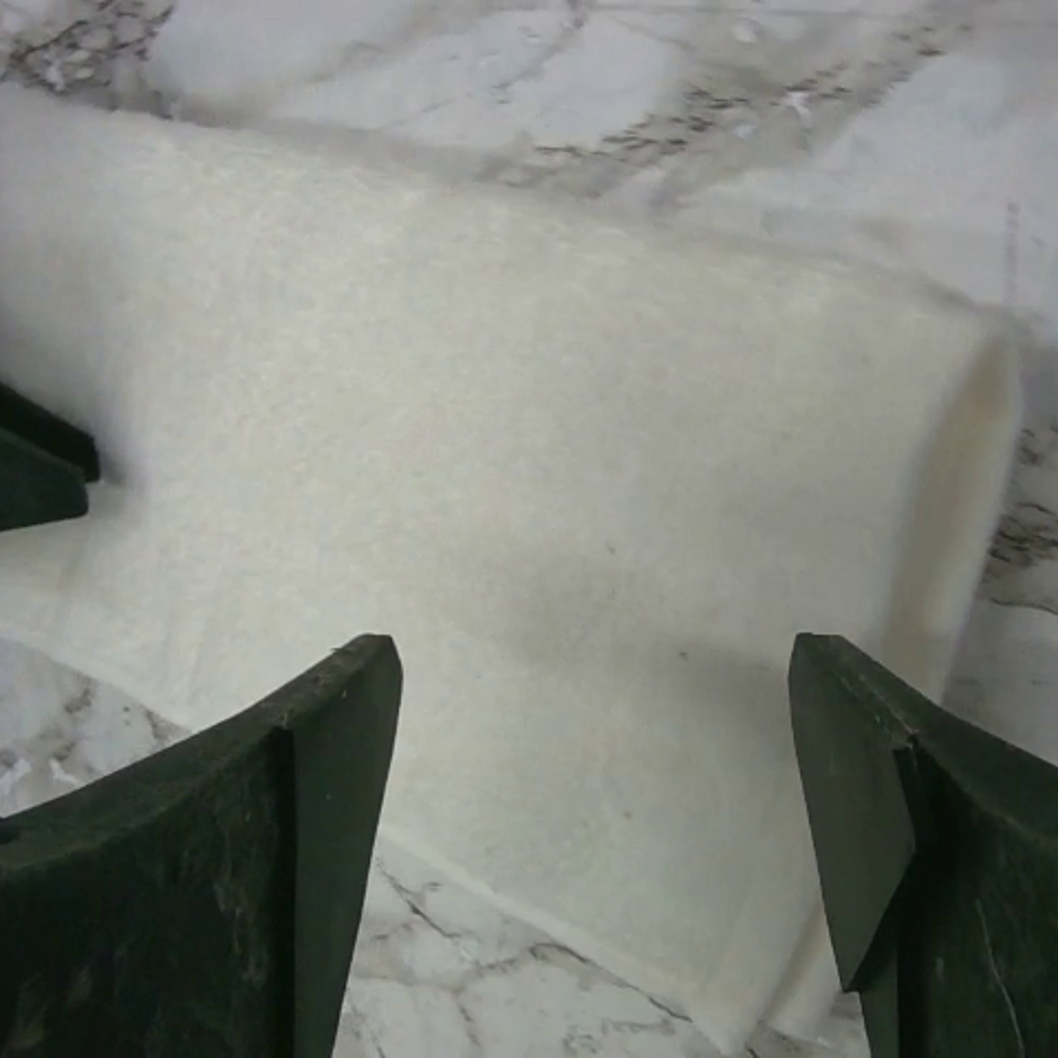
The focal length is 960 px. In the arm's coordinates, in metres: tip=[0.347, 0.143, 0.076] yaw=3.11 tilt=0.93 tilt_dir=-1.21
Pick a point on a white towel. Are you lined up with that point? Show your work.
White towel: at (538, 435)
Spot straight below the gripper: (710, 618)
Gap right in the picture: about -0.039 m
Gap up in the picture: about 0.037 m
Picture right, in the arm's axes = (cos(yaw), sin(yaw)) = (cos(3.11), sin(3.11)) = (-1.000, 0.032)
Picture up, in the arm's axes = (-sin(yaw), cos(yaw)) = (-0.032, -1.000)
Move = gap right * picture right + gap up * picture up = -0.039 * (-1.000, 0.032) + 0.037 * (-0.032, -1.000) = (0.038, -0.038) m
New position = tip + move = (0.347, 0.143) + (0.038, -0.038) = (0.385, 0.105) m
Length of the move = sqrt(0.038^2 + (-0.038)^2) = 0.054 m
Lined up (within 0.02 m)? 0.054 >= 0.02, so no
